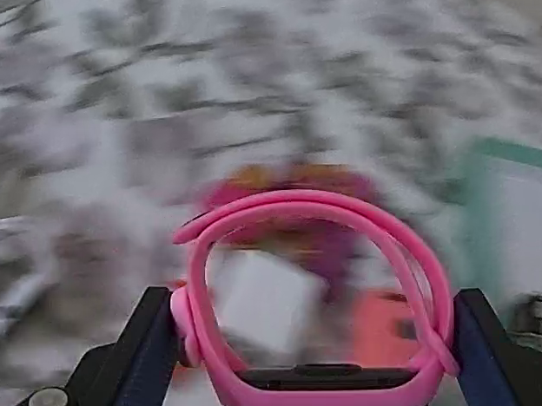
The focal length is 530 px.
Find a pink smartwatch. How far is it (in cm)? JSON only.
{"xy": [304, 389], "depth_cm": 10.5}
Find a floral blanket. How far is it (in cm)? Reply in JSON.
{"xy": [121, 36], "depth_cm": 33.7}
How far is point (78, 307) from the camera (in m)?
0.24
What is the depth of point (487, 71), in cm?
42.0
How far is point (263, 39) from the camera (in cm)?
36.8
